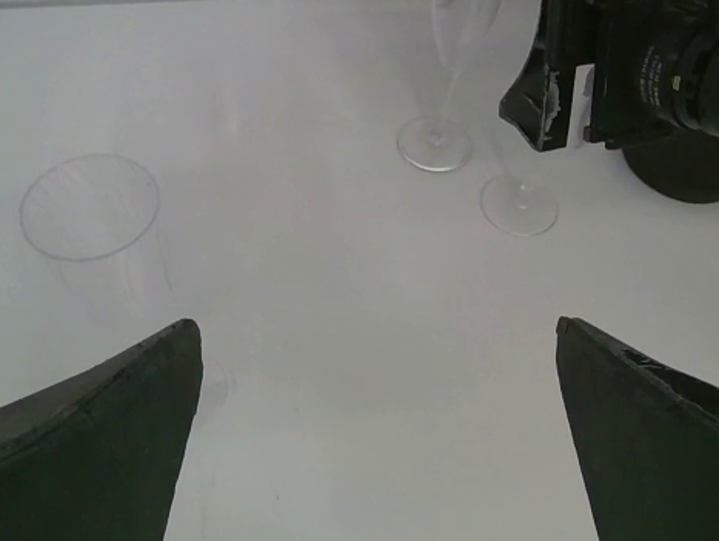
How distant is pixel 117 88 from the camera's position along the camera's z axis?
57.4 cm

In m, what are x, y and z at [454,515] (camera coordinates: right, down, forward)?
(0.062, 0.157, 0.383)

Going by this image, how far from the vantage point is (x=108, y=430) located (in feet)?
0.331

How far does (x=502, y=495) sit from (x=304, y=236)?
0.807 ft

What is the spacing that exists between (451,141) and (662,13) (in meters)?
0.264

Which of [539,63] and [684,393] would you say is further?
[539,63]

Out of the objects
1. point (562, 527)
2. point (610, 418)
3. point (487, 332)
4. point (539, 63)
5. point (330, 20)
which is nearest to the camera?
point (610, 418)

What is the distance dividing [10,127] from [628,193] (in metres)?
0.560

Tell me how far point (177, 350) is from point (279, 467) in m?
0.284

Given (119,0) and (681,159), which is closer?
(681,159)

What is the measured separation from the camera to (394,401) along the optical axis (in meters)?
0.422

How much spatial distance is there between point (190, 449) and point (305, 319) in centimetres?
12.0

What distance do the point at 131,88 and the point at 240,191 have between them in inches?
6.64

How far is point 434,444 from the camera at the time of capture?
1.336 ft

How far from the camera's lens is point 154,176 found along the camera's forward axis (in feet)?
1.701

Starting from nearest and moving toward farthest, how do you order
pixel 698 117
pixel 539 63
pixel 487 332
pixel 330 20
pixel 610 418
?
1. pixel 610 418
2. pixel 698 117
3. pixel 539 63
4. pixel 487 332
5. pixel 330 20

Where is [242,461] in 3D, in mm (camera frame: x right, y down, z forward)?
(-76, 125, 396)

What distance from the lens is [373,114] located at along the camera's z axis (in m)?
0.570

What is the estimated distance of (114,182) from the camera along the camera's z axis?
25.8 centimetres

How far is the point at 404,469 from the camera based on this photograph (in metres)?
0.398

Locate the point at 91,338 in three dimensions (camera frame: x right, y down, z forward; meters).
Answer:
(-0.192, 0.049, 0.438)

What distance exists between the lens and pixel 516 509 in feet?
1.268

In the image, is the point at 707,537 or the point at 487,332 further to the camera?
the point at 487,332
